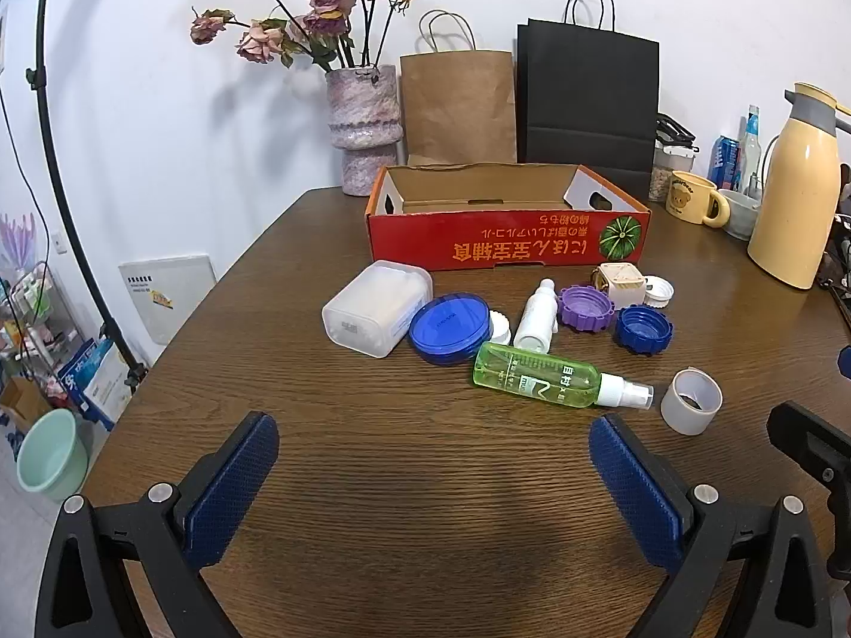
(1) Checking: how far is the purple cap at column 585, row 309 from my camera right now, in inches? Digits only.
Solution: 12.2
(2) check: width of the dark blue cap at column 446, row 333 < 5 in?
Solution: yep
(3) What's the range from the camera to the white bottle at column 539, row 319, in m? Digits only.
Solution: 0.280
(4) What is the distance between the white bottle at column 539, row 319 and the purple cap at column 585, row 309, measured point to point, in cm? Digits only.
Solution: 6.2
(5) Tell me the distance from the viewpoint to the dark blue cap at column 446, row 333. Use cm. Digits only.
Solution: 27.8
